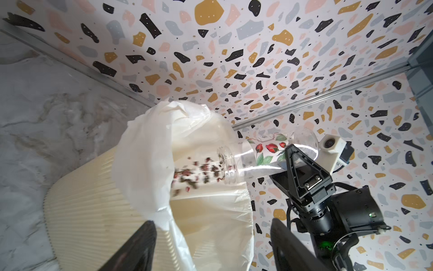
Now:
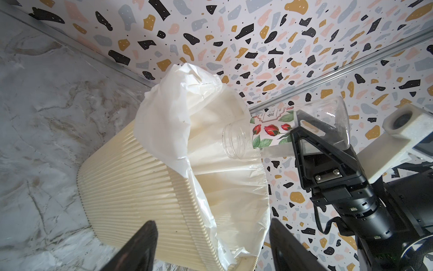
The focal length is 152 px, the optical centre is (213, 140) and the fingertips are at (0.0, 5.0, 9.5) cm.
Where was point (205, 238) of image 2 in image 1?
out of view
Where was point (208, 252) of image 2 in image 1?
out of view
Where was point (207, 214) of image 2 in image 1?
[188, 264]
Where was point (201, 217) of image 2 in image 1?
[180, 269]
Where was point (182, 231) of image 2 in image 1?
out of view
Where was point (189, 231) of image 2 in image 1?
out of view
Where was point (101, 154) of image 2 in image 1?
[74, 181]
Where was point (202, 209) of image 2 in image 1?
[182, 258]
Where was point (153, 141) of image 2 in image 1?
[132, 187]
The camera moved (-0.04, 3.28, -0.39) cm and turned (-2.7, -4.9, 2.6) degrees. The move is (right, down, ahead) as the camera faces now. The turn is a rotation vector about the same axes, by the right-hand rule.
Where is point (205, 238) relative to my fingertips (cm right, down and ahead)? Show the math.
Match in image 1: out of view, so can't triangulate
Depth ≈ 14.0 cm
Right of the camera ≈ -0.8 cm
Down from the camera ≈ 8.4 cm
From the fingertips = (right, down, depth) - fingertips = (-0.8, 8.4, 14.0) - (0.0, 5.0, 9.5) = (-0.8, 3.4, 4.5) cm
Between the fingers? no
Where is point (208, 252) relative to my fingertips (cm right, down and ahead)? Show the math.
Match in image 1: out of view, so can't triangulate
Depth ≈ 14.3 cm
Right of the camera ≈ -0.5 cm
Down from the camera ≈ 9.8 cm
From the fingertips = (right, down, depth) - fingertips = (-0.5, 9.8, 14.3) - (0.0, 5.0, 9.5) = (-0.5, 4.8, 4.8) cm
Between the fingers? no
